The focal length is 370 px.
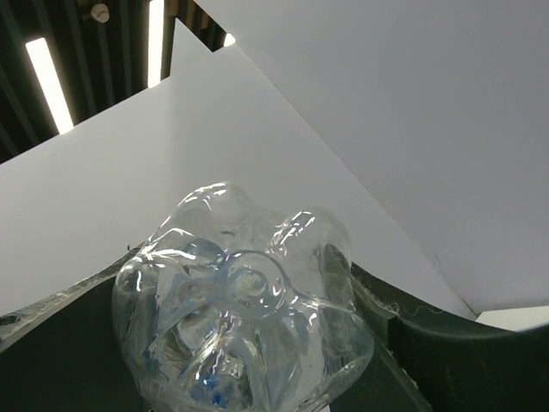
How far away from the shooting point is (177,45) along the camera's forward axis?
1103 millimetres

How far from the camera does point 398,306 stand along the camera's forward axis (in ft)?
0.28

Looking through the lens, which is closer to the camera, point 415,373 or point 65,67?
point 415,373

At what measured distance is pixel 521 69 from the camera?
1.904 feet

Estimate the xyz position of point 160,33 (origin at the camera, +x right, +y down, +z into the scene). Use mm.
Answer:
(-657, -999, 2095)

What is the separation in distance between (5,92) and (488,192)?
7.652 ft

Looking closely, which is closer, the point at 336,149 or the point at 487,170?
the point at 487,170

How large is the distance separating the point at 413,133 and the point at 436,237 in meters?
0.27

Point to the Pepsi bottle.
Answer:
(240, 343)

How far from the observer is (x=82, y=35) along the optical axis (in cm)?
202.3

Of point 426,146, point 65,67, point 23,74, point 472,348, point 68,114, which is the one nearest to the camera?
point 472,348

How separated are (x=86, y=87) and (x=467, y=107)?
7.527ft

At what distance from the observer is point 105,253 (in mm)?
738

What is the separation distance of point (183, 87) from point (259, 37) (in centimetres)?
23.5

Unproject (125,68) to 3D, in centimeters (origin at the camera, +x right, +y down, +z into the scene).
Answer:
(-96.1, -88.8, 232.3)

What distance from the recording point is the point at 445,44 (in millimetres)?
638

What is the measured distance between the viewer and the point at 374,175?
93.9 centimetres

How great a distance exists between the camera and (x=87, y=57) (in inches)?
84.05
